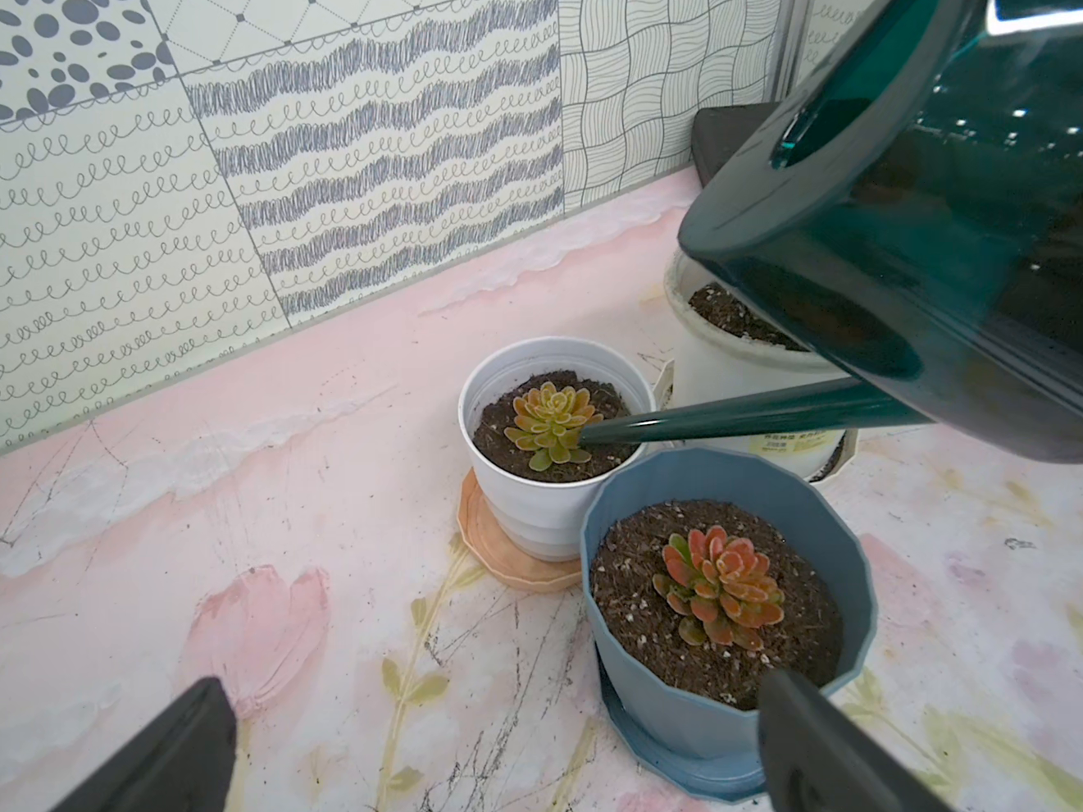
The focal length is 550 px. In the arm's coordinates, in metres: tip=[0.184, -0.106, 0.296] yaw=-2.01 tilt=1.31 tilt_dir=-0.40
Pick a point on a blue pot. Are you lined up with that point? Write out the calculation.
Blue pot: at (675, 699)
Where the gripper would land if lowered straight down: below the picture
Offset right in the picture ≈ 0.055 m
Offset up in the picture ≈ 0.057 m
Picture right, in the arm's axes = (cos(yaw), sin(yaw)) = (cos(-2.01), sin(-2.01)) = (-0.425, -0.905)
Picture up, in the arm's axes = (-sin(yaw), cos(yaw)) = (0.905, -0.425)
Move = offset right × picture right + offset up × picture up = 0.055 × (-0.425, -0.905) + 0.057 × (0.905, -0.425) = (0.028, -0.074) m
New position = tip + move = (0.184, -0.106) + (0.028, -0.074) = (0.212, -0.180) m
Length of the move = √(0.028² + (-0.074)²) = 0.079 m
Lined up (within 0.02 m)? 0.079 ≥ 0.02, so no
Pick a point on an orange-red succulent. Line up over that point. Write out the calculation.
Orange-red succulent: at (720, 587)
Where the gripper would land if lowered straight down: below the picture
Offset right in the picture ≈ 0.090 m
Offset up in the picture ≈ 0.109 m
Picture right, in the arm's axes = (cos(yaw), sin(yaw)) = (cos(-2.01), sin(-2.01)) = (-0.425, -0.905)
Picture up, in the arm's axes = (-sin(yaw), cos(yaw)) = (0.905, -0.425)
Move = offset right × picture right + offset up × picture up = 0.090 × (-0.425, -0.905) + 0.109 × (0.905, -0.425) = (0.060, -0.128) m
New position = tip + move = (0.184, -0.106) + (0.060, -0.128) = (0.244, -0.234) m
Length of the move = √(0.060² + (-0.128)²) = 0.141 m
Lined up before moving (within 0.02 m)? 0.141 ≥ 0.02, so no
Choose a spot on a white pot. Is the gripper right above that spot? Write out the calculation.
White pot: at (535, 501)
Where the gripper would land if lowered straight down: below the picture
Offset right in the picture ≈ -0.001 m
Offset up in the picture ≈ 0.169 m
Picture right, in the arm's axes = (cos(yaw), sin(yaw)) = (cos(-2.01), sin(-2.01)) = (-0.425, -0.905)
Picture up, in the arm's axes = (-sin(yaw), cos(yaw)) = (0.905, -0.425)
Move = offset right × picture right + offset up × picture up = -0.001 × (-0.425, -0.905) + 0.169 × (0.905, -0.425) = (0.153, -0.071) m
New position = tip + move = (0.184, -0.106) + (0.153, -0.071) = (0.337, -0.177) m
Length of the move = √(0.153² + (-0.071)²) = 0.169 m
Lined up (within 0.02 m)? 0.169 ≥ 0.02, so no
